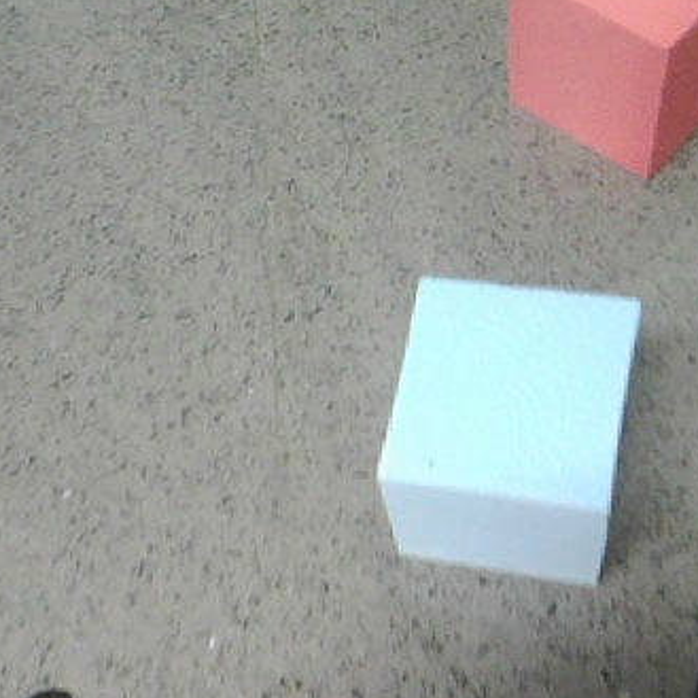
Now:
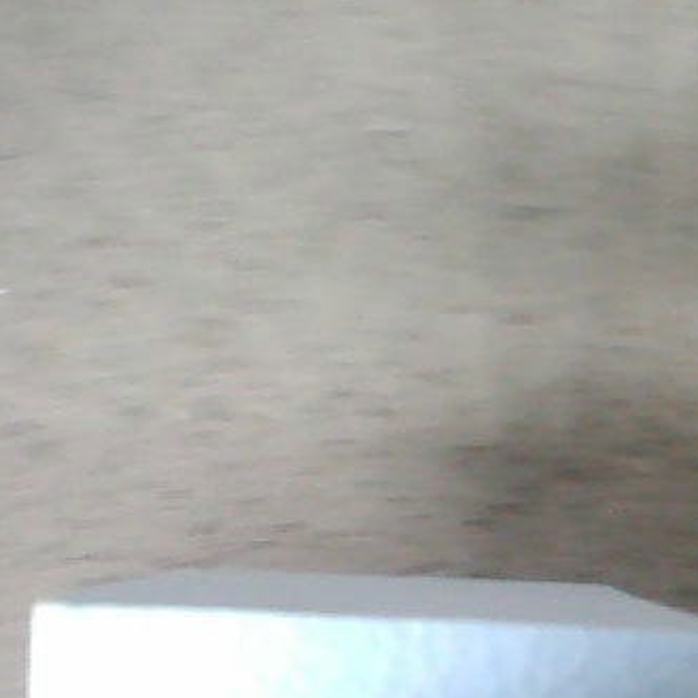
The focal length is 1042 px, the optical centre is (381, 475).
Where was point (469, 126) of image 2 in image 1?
[141, 221]
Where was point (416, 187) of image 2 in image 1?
[110, 258]
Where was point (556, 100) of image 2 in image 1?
[192, 202]
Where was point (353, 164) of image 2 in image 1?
[71, 250]
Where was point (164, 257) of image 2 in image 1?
out of view
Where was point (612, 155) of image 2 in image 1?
[226, 226]
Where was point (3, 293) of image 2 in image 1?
out of view
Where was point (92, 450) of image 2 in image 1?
out of view
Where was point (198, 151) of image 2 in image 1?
out of view
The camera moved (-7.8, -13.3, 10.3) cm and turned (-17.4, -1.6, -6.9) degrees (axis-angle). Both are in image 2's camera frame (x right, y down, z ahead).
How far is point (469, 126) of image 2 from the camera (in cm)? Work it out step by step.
Match in image 1: (141, 221)
Lens distortion: small
Corrected for the turn = (141, 221) rotated by (17.4, 1.6, 6.9) degrees = (198, -181)
Shift in y = -181 - 126 = -307 px
Pixels from centre = -181 - 475 = -656 px
Depth = (focal length * move down - pixels from centre * move ahead) / shift = (1042 * (-13.3) - (-656) * 10.3) / (-307) = (-13858.6 - (-6756.8)) / (-307) = -7101.8 / (-307) = 23.1 cm
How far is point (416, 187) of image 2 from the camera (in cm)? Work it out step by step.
Match in image 1: (110, 258)
Lens distortion: small
Corrected for the turn = (110, 258) rotated by (17.4, 1.6, 6.9) degrees = (161, -138)
Shift in y = -138 - 187 = -325 px
Pixels from centre = -138 - 475 = -613 px
Depth = (focal length * move down - pixels from centre * move ahead) / shift = (1042 * (-13.3) - (-613) * 10.3) / (-325) = (-13858.6 - (-6313.9)) / (-325) = -7544.7 / (-325) = 23.2 cm
